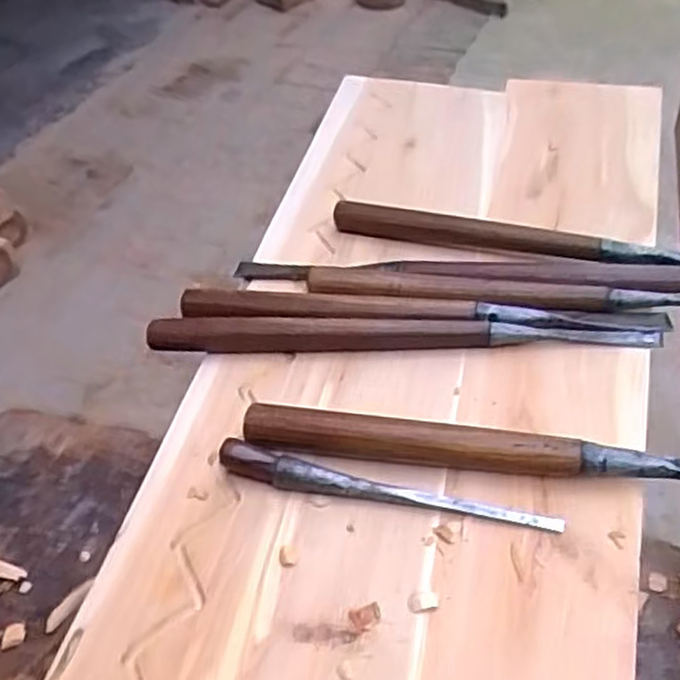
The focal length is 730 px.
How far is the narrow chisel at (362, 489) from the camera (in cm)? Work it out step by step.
Opposite edges: (219, 447), (562, 532)
Real size ≈ 14.7 cm
Size in the image = √((562 - 219)² + (532 - 447)²) = 353 px
Depth = focal length · real size / size in the image = 730 · 14.7 / 353 = 30.4 cm
